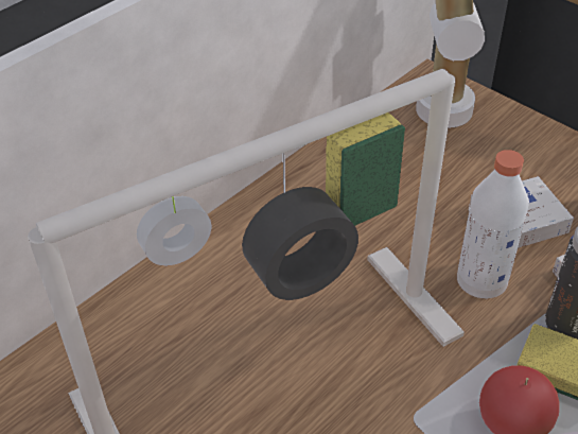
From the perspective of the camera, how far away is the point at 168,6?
3.007 ft

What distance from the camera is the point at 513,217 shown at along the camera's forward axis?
37.49 inches

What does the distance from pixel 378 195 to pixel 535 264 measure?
14.05 inches

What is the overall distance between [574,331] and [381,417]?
24.9 centimetres

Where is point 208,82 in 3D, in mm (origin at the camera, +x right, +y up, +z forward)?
(-98, 163, 1028)

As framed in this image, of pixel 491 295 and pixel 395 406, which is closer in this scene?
pixel 395 406

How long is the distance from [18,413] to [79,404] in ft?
0.231

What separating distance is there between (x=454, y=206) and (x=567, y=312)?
254 millimetres

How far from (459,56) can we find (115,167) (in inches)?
20.57

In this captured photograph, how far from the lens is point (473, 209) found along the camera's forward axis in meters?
0.976

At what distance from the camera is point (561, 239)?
1.121 meters

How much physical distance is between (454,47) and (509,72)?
0.526 meters

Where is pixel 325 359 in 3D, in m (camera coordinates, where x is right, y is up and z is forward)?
(0.042, -0.166, 0.991)

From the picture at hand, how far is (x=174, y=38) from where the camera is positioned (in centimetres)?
94.8

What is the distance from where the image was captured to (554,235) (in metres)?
1.119

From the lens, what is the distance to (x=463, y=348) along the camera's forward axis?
3.277ft

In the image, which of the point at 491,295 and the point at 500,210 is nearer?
the point at 500,210

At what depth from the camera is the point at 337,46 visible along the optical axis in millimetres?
1198

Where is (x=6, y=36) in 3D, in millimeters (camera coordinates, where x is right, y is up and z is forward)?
(-906, 579, 2725)

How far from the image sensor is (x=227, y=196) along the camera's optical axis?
117.8 cm
